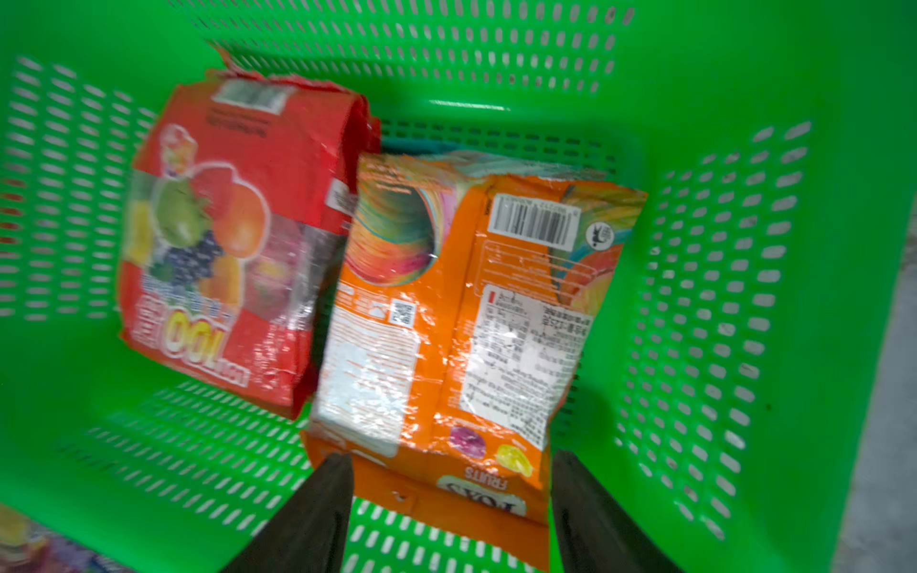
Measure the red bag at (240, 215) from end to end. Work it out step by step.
Physical span ≈ 15.9 cm
Opposite edges: (197, 377), (277, 78)
Span in the image = √((277 − 197)² + (377 − 78)²) = 310 px
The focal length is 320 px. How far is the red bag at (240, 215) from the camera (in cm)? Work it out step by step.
Depth = focal length × physical span / span in the image = 320 × 15.9 / 310 = 16.4 cm
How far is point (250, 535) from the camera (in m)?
0.136
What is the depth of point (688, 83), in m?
0.137
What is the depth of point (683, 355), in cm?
13.5
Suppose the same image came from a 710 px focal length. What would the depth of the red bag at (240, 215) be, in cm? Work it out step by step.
Depth = focal length × physical span / span in the image = 710 × 15.9 / 310 = 36.4 cm
